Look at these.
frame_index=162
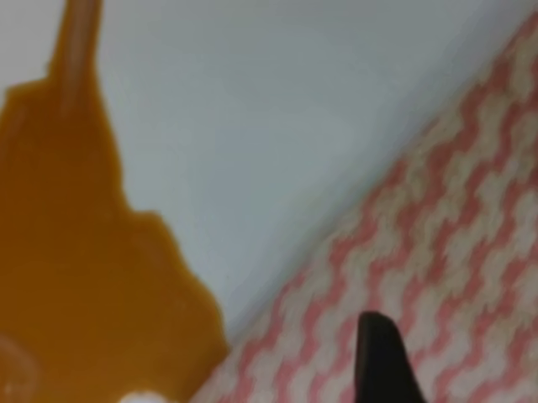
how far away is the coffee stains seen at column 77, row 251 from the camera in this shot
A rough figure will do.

8 inches

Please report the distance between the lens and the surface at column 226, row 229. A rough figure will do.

8 inches

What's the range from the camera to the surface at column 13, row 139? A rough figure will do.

8 inches

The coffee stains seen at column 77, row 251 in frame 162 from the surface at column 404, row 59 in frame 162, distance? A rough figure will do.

6 inches

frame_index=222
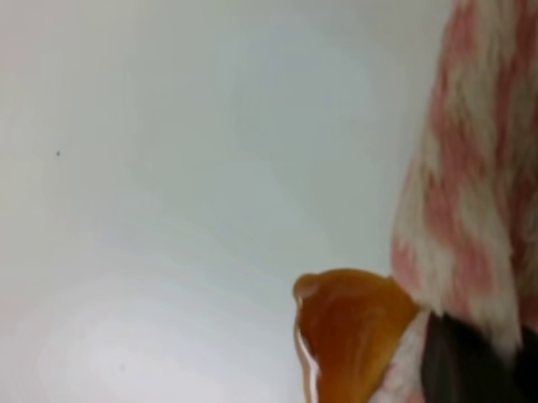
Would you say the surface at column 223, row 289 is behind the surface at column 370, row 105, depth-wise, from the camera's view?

yes

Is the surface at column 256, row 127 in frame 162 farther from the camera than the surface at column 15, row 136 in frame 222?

yes

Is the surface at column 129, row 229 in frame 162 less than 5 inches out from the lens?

no

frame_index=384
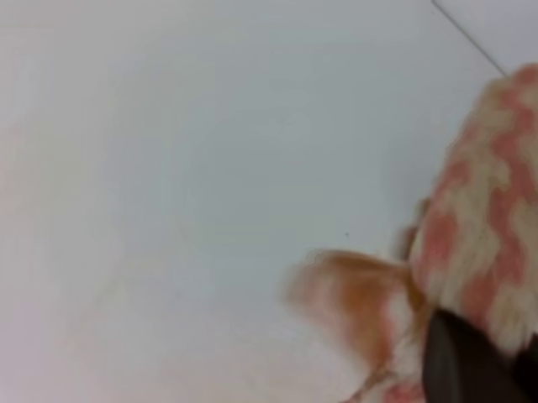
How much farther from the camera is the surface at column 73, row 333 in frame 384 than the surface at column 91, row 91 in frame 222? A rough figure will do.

7 inches

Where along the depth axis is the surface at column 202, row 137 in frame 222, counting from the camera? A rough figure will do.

6 inches

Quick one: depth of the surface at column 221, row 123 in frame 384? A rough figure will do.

13 inches

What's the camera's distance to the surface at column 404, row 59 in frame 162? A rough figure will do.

8 inches

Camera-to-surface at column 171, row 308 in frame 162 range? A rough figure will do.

8 inches

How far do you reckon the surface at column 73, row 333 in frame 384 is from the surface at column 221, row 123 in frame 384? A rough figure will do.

6 inches

